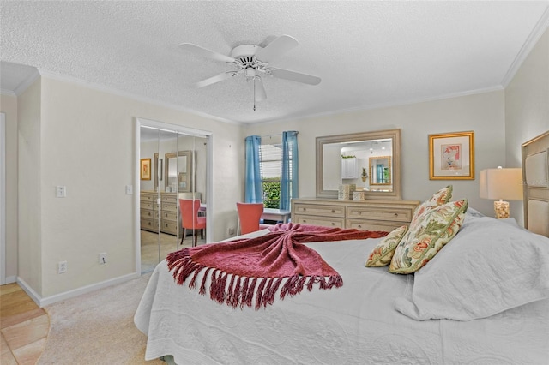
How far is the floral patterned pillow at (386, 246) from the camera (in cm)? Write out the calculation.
Edge pixels: (365, 266), (407, 226)
True span ≈ 35.1 cm
Apparent span = √((407 − 365)² + (266 − 226)²) = 58 px
Focal length ≈ 280 px
Distance from the camera = focal length × true span ÷ apparent span = 280 × 35.1 ÷ 58 = 169.4 cm
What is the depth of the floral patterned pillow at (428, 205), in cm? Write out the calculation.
Edge pixels: (411, 218), (452, 190)
True span ≈ 34.8 cm
Apparent span = √((452 − 411)² + (218 − 190)²) = 50 px
Distance from the camera = focal length × true span ÷ apparent span = 280 × 34.8 ÷ 50 = 194.9 cm
